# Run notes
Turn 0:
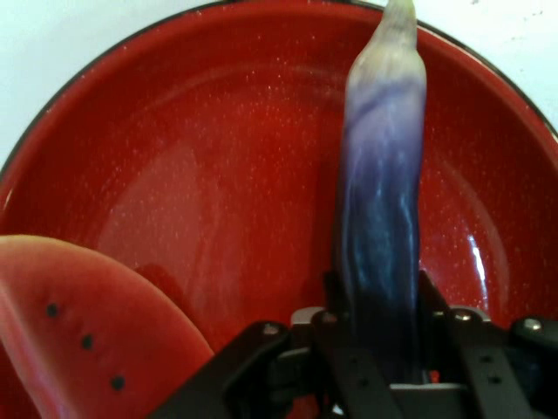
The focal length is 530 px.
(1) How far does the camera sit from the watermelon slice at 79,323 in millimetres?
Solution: 173
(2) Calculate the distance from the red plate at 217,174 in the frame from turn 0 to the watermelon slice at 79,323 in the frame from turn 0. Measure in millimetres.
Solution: 93
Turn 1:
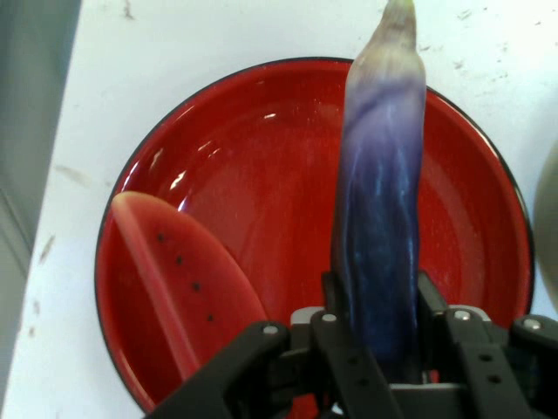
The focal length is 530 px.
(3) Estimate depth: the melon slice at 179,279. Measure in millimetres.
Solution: 265
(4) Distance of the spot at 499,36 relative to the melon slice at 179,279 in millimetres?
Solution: 255
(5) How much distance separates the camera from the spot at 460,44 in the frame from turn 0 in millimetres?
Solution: 207
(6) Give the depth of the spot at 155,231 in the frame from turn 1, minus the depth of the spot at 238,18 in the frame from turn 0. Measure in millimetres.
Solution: 57
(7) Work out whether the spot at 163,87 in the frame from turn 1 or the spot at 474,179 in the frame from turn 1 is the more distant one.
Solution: spot at 163,87 in the frame from turn 1
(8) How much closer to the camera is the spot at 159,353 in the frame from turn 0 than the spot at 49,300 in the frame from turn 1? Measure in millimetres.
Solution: 155
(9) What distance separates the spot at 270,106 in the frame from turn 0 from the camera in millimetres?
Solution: 241
